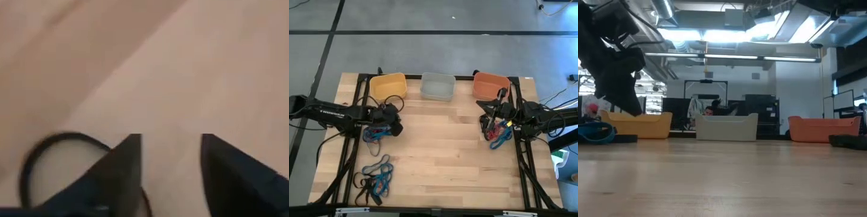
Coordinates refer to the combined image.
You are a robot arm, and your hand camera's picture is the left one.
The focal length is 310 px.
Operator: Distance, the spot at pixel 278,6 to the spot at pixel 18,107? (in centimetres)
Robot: ~17.5 cm
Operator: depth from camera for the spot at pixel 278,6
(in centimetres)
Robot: It's about 20.2 cm away.
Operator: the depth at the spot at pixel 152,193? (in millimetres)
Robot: Roughly 161 mm.
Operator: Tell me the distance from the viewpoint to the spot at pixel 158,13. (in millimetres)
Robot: Somewhere near 190 mm.
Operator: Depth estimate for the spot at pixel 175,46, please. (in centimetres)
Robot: About 18.5 cm from the camera.
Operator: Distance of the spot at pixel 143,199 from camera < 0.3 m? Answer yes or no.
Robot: yes
